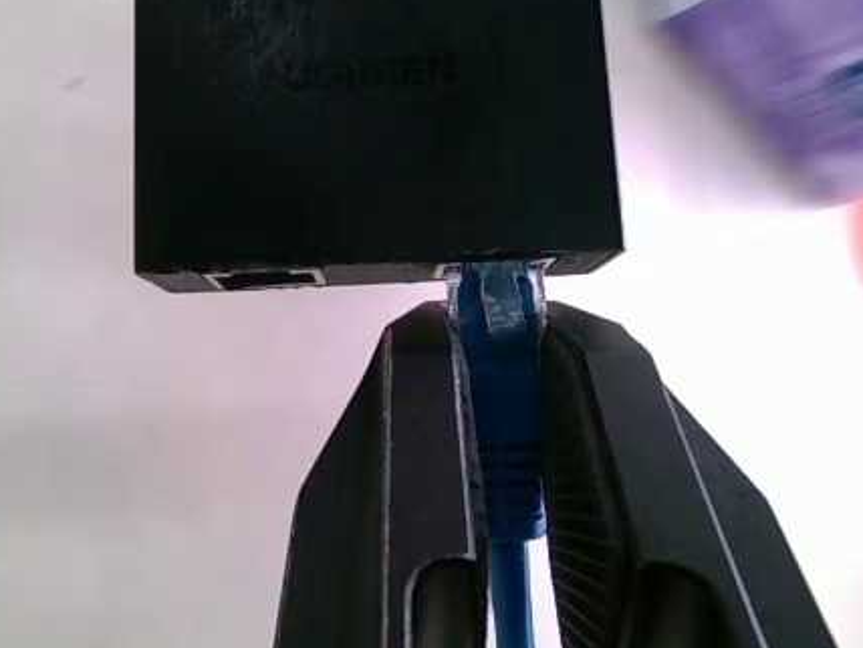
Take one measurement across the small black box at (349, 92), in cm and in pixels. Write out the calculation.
Real size: about 5.3 cm
Opposite edges: (136, 103), (605, 80)
Size in the image = sqrt((605 - 136)^2 + (103 - 80)^2) = 470 px
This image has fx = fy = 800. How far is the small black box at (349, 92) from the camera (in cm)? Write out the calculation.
Depth = focal length * real size / size in the image = 800 * 5.3 / 470 = 9.0 cm
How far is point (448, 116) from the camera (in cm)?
8.9
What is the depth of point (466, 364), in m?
0.088
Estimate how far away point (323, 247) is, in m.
0.089
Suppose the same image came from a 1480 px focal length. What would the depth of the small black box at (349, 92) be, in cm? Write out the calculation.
Depth = focal length * real size / size in the image = 1480 * 5.3 / 470 = 16.7 cm
